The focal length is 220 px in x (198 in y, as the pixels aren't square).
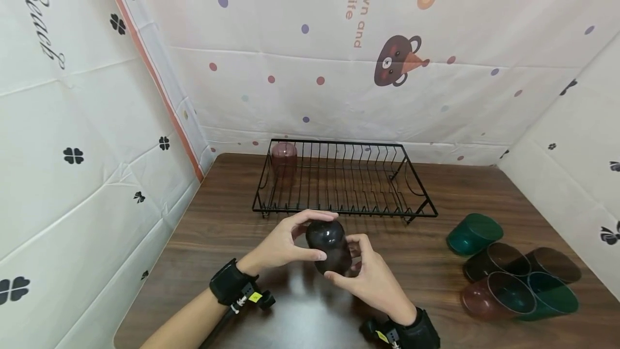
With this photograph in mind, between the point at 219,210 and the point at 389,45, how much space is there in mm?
603

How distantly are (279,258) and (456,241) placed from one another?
44.0 cm

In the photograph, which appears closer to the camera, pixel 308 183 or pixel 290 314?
pixel 290 314

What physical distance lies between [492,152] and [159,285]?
1023 millimetres

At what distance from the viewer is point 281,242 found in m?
0.380

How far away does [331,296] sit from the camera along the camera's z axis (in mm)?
459

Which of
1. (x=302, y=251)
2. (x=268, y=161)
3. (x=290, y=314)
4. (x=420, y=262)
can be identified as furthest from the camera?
(x=268, y=161)

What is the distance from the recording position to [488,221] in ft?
1.590

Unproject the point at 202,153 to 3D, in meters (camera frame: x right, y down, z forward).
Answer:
(-0.354, -0.072, 0.742)

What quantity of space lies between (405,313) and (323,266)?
148 mm

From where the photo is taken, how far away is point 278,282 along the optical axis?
477 mm

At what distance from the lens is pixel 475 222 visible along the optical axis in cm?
49.3

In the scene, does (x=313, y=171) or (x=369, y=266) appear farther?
(x=313, y=171)

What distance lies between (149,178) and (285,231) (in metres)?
0.390

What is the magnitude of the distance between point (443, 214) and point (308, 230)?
458 mm

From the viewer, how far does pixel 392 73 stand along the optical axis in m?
0.534

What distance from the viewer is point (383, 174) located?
0.680 meters

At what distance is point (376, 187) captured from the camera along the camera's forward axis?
65.1 centimetres

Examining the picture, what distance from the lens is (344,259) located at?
421 millimetres

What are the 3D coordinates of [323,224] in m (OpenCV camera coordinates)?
(0.024, 0.101, 0.393)

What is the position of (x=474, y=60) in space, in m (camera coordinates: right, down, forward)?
(0.384, -0.289, 0.521)

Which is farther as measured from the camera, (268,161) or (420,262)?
(268,161)

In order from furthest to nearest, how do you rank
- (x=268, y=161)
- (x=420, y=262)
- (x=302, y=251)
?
(x=268, y=161) → (x=420, y=262) → (x=302, y=251)
